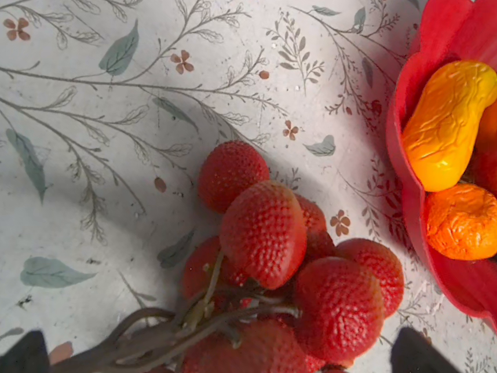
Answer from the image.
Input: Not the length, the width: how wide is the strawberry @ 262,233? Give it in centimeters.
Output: 3.4cm
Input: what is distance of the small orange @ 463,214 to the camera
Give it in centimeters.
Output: 26.6cm
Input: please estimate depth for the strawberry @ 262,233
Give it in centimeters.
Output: 14.9cm
